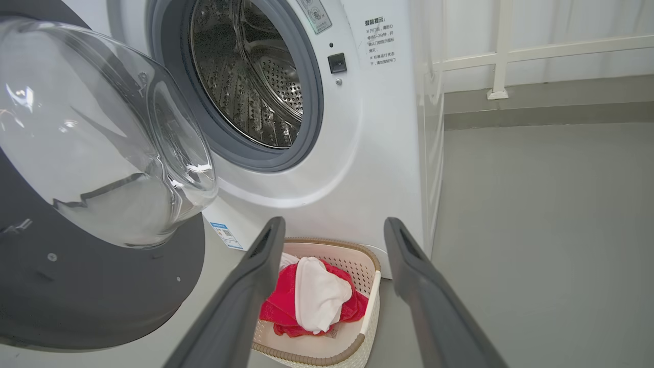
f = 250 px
How far back from the lens is the point at (x=437, y=197) in mm? Leave out the unit.
659
which of the point at (x=404, y=216) and the point at (x=214, y=127) does the camera see from farther away
point at (x=214, y=127)
I'd like the distance from the camera to the point at (x=609, y=249). (Unit: mm) Leave out the unit.
484
What's the camera depth reading for the point at (x=594, y=79) in mm? Leave out the unit.
914
what is distance of the point at (x=449, y=227) to the camera
(Unit: mm) Leave out the unit.
642
